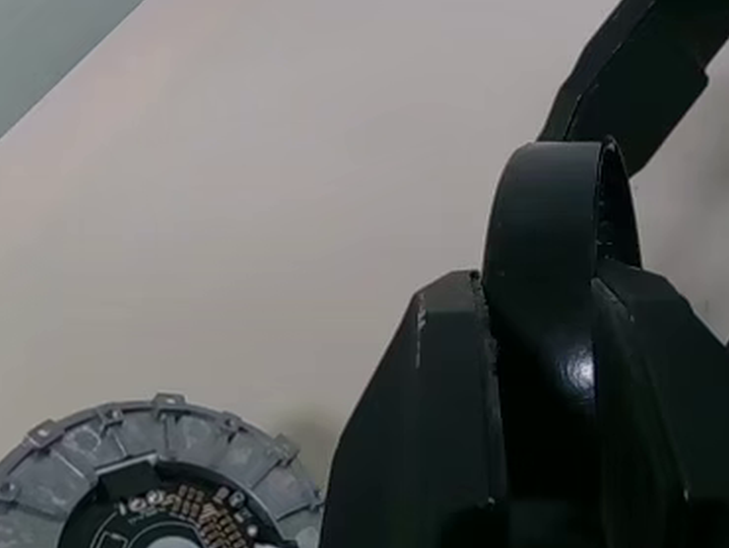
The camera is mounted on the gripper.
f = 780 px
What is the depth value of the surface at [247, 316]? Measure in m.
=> Depth: 0.323 meters.
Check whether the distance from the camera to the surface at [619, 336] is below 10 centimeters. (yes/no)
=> Yes
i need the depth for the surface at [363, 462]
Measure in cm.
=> The camera is 7.0 centimeters from the surface at [363, 462].
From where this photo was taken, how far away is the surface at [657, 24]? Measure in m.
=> About 0.150 meters from the camera.
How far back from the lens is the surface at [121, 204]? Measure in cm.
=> Roughly 43.8 centimeters from the viewpoint.
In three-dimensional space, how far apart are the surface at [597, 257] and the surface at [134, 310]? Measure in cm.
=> It's about 29.8 centimeters.
